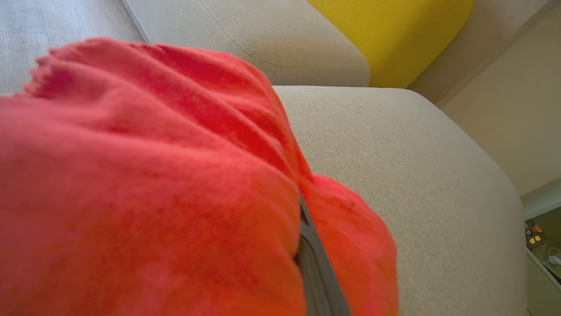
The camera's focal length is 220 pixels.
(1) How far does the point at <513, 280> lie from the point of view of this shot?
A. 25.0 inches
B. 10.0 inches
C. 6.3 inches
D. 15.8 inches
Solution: B. 10.0 inches
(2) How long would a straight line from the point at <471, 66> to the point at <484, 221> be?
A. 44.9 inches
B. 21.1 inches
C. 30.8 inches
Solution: C. 30.8 inches
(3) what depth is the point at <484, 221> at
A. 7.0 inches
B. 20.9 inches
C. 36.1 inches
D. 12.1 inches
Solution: D. 12.1 inches
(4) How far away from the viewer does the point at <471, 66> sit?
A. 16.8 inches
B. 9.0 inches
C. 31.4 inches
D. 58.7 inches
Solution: C. 31.4 inches
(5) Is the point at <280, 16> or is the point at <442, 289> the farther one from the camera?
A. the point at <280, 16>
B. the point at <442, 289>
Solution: A. the point at <280, 16>
